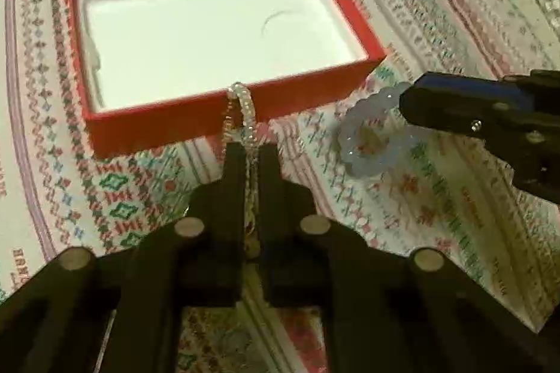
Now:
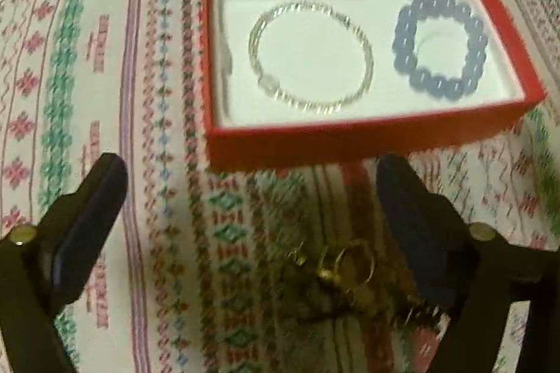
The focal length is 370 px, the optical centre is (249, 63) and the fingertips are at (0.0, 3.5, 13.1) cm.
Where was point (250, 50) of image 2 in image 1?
[115, 46]
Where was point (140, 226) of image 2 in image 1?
[46, 216]
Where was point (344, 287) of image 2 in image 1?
[240, 240]
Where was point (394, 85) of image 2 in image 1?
[246, 60]
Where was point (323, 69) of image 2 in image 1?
[183, 55]
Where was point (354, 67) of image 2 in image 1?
[210, 50]
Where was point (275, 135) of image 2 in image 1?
[144, 114]
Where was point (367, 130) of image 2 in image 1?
[225, 102]
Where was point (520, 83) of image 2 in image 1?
[363, 47]
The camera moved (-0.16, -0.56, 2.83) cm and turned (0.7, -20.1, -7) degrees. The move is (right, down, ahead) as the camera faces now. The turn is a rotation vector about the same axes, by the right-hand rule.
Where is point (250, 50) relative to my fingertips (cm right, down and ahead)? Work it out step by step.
Match in image 1: (115, 46)
Lens distortion: small
With the camera's turn undone = (115, 46) rotated by (-0.7, 20.1, 7) degrees = (253, 44)
Parallax in y = 44 - 50 = -6 px, too small to triangulate
Depth ≈ 17.8 cm
Right of the camera = (x - centre x) * depth / focal length = (250 - 249) * 17.8 / 370 = 0.0 cm
Down from the camera = (y - centre y) * depth / focal length = (50 - 63) * 17.8 / 370 = -0.6 cm
From the fingertips = (right, down, depth) - fingertips = (0.0, -0.6, 17.8) - (0.0, 3.5, 13.1) = (0.0, -4.1, 4.7) cm
Would closing now pinch that exact spot? no
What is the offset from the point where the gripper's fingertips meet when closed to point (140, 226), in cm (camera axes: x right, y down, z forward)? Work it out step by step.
Match in image 1: (46, 216)
Lens distortion: too large to triangulate
Depth ≈ 16.3 cm
Right of the camera ≈ -5.4 cm
Down from the camera ≈ 8.0 cm
From the fingertips = (right, down, depth) - fingertips = (-5.4, 8.0, 16.3) - (0.0, 3.5, 13.1) = (-5.4, 4.5, 3.2) cm
Would closing now pinch that exact spot? no
